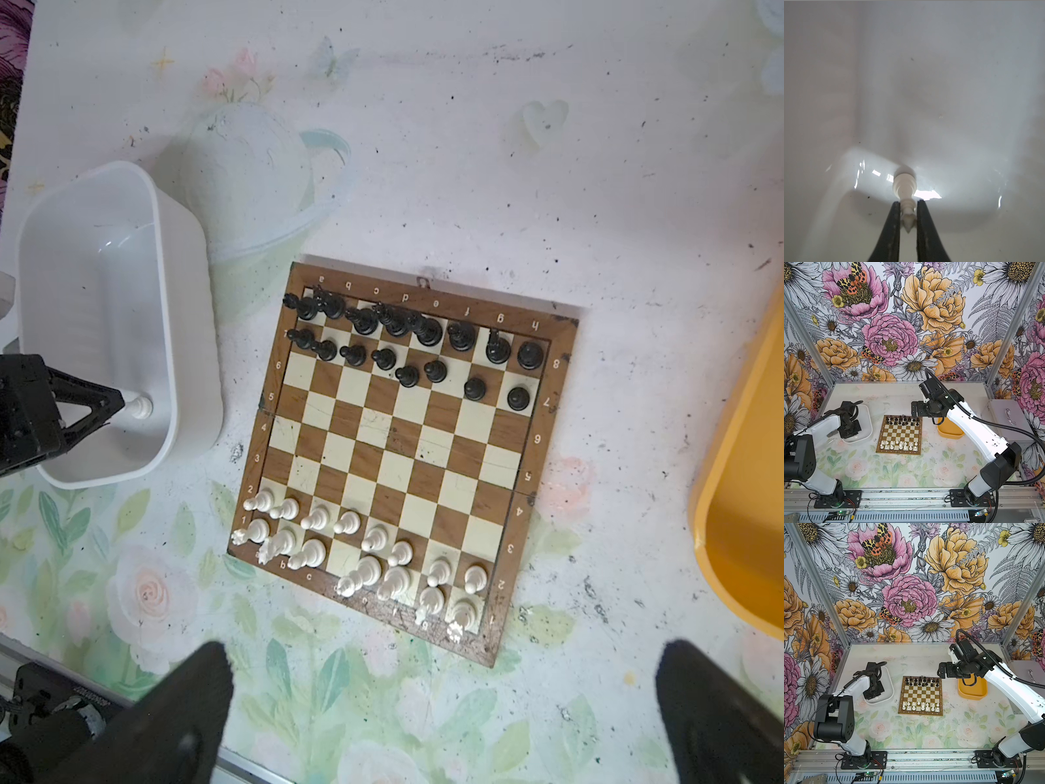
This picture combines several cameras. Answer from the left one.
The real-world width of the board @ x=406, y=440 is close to 9.4 inches.
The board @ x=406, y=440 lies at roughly 13.2 inches from the camera.
